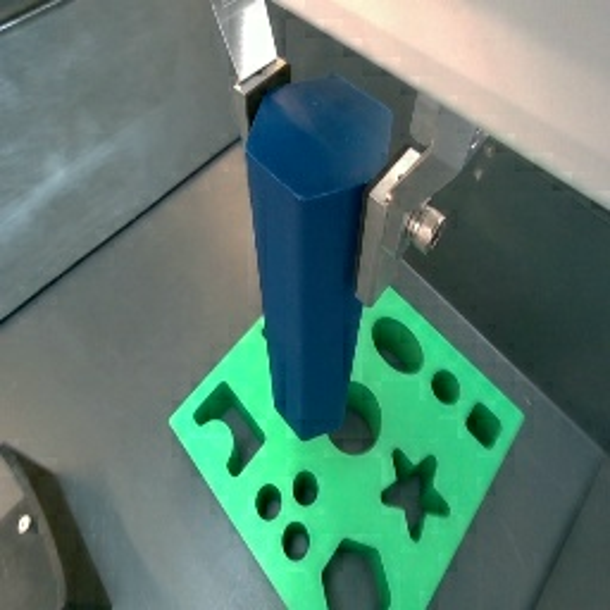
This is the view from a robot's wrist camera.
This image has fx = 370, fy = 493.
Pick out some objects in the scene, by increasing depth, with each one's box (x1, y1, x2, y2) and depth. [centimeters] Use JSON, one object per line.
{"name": "black plastic part", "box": [0, 446, 112, 610], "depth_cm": 32.2}
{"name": "green shape sorter board", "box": [169, 288, 522, 610], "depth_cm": 34.1}

